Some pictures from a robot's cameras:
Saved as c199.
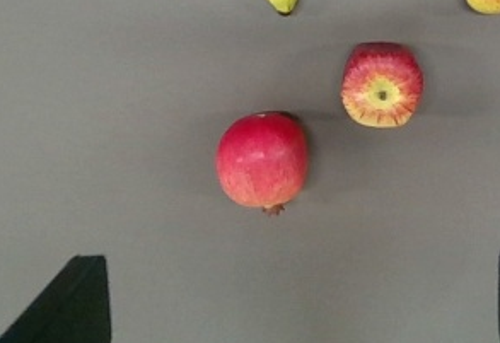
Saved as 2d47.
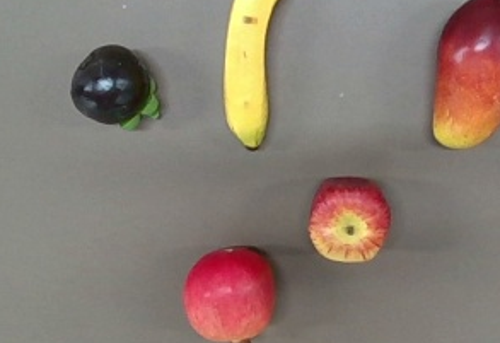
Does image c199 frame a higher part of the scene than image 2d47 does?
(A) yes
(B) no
B
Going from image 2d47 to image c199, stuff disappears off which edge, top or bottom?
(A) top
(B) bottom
A
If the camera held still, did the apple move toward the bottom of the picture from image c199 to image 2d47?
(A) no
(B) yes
B
